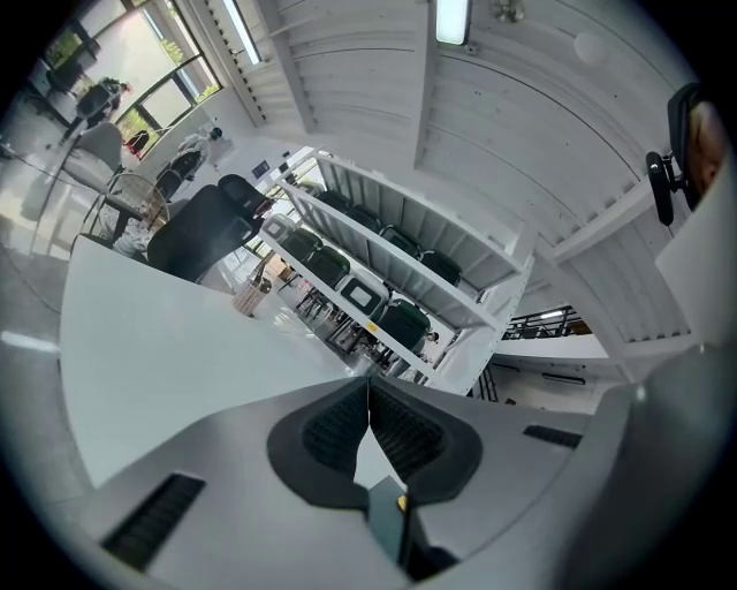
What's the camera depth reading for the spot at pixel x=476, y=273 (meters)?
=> ~1.43 meters
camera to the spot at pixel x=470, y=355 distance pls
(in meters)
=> ~1.04 meters
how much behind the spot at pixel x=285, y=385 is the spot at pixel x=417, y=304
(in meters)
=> ~1.23 meters
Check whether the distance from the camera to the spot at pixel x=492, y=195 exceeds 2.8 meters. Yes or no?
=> no
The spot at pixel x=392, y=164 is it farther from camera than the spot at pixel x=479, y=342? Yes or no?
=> yes
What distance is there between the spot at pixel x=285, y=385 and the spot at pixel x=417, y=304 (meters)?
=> ~1.41 meters
